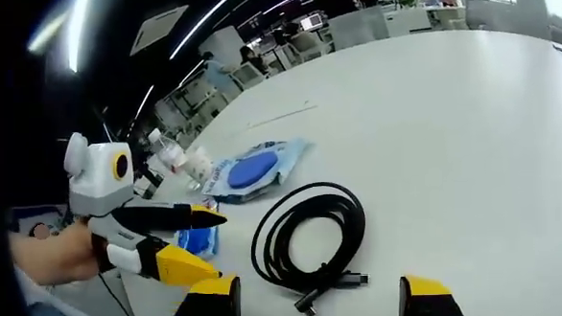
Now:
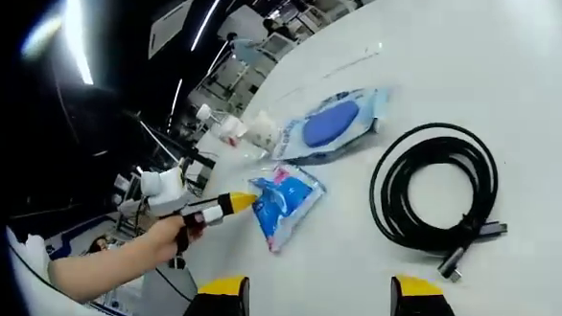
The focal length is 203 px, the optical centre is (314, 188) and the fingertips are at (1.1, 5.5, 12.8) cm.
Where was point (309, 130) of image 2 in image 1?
[233, 173]
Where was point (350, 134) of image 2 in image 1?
[261, 183]
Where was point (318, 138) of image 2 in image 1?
[238, 181]
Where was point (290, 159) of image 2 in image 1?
[214, 196]
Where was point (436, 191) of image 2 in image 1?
[312, 240]
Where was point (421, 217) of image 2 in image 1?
[293, 261]
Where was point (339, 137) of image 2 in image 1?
[254, 183]
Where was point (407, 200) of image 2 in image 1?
[287, 246]
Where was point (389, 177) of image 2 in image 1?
[277, 225]
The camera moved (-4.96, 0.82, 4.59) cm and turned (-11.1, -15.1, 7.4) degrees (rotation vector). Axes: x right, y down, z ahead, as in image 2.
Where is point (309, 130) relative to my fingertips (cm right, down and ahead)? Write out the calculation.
Match in image 1: (233, 173)
Lens distortion: too large to triangulate
Depth ~ 31.8 cm
Right of the camera ~ -0.9 cm
Down from the camera ~ -9.4 cm
From the fingertips = (right, down, depth) - fingertips = (-0.9, -9.4, 31.8) - (1.1, 5.5, 12.8) = (-2.0, -14.9, 19.0) cm
Between the fingers? no
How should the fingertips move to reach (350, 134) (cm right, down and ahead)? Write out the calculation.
Match in image 1: (261, 183)
Lens distortion: too large to triangulate
Depth ~ 24.3 cm
Right of the camera ~ 4.4 cm
Down from the camera ~ -6.7 cm
From the fingertips = (right, down, depth) - fingertips = (4.4, -6.7, 24.3) - (1.1, 5.5, 12.8) = (3.3, -12.2, 11.5) cm
Between the fingers? no
